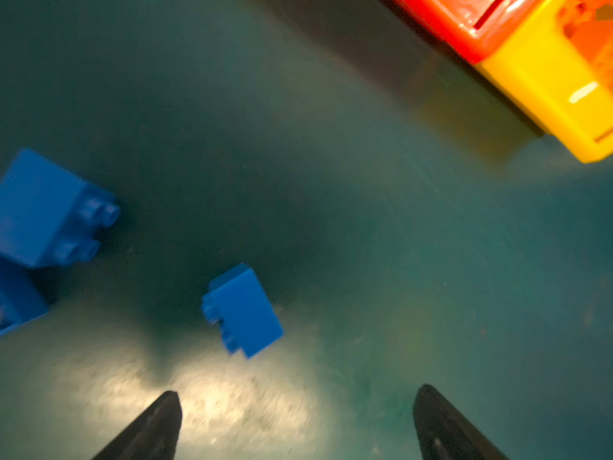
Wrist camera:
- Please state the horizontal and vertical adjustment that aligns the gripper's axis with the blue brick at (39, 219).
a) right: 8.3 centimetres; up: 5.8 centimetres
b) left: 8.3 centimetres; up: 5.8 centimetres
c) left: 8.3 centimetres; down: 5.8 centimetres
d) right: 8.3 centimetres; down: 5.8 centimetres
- b
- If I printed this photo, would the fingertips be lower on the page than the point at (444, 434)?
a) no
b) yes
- a
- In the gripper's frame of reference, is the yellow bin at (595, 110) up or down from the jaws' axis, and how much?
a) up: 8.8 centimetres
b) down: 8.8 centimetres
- a
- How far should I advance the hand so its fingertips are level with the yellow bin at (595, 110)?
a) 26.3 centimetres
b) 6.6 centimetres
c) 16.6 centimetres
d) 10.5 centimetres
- d
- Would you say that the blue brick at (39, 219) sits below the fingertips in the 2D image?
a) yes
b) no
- b
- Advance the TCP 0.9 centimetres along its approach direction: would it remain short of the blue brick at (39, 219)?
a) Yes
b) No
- a
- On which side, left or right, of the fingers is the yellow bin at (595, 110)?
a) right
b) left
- a
